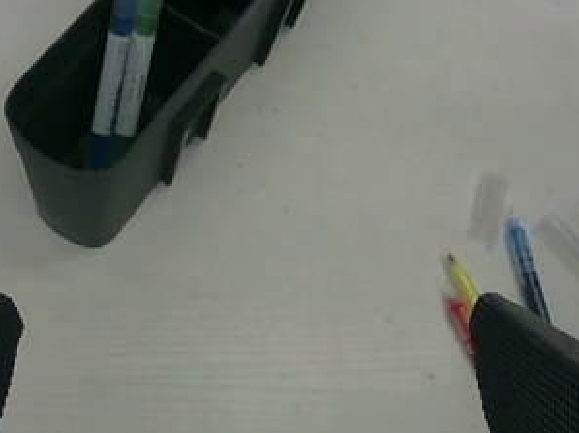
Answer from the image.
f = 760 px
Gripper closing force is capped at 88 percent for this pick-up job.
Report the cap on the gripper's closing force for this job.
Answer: 88 percent
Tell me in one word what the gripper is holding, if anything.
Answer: Nothing
How far is the tray seen at (x=111, y=186) from where the picture was taken? Give it in centimetres.
Answer: about 30.2 cm
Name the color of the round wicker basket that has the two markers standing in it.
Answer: It's a black plastic holder, not wicker.
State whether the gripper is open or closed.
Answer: Open
